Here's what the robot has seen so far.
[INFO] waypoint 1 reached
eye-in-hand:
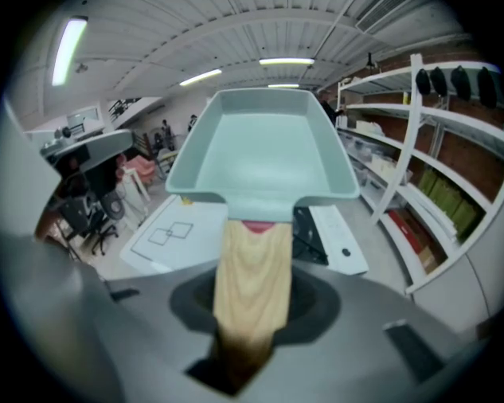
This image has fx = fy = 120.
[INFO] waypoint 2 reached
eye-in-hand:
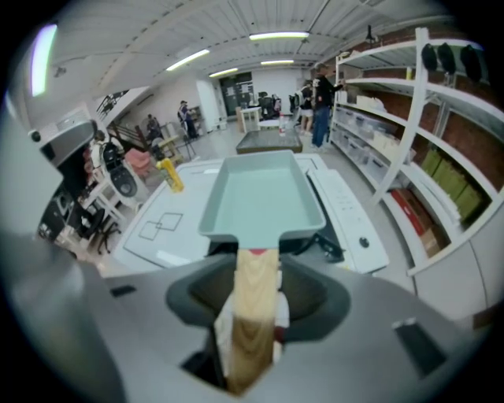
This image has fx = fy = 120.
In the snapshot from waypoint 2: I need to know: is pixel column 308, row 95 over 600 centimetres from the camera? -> no
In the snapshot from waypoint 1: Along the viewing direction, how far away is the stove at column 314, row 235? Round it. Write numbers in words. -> twenty-five centimetres
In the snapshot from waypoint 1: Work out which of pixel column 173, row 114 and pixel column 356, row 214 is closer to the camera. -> pixel column 356, row 214
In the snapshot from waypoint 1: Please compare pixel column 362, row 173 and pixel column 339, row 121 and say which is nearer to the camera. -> pixel column 362, row 173
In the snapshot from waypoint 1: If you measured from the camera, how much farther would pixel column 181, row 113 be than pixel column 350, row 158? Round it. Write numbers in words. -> two hundred sixty-two centimetres
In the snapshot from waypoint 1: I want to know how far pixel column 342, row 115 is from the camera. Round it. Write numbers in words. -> one hundred seventy-one centimetres
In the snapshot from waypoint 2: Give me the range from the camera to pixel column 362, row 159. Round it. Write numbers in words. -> one hundred thirty-seven centimetres
